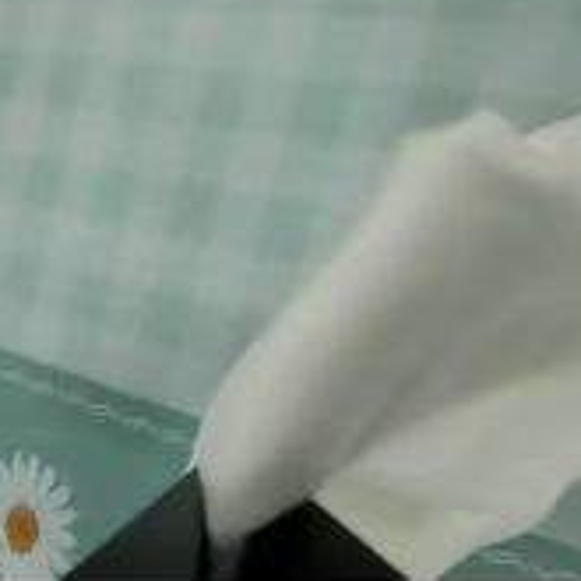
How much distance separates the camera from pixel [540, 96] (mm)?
478 mm.
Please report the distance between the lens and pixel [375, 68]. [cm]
52.7 cm.
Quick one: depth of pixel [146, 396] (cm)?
60.1 cm.
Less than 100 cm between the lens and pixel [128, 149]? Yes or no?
Yes.
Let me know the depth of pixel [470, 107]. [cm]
49.7 cm.
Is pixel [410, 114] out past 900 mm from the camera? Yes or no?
No.
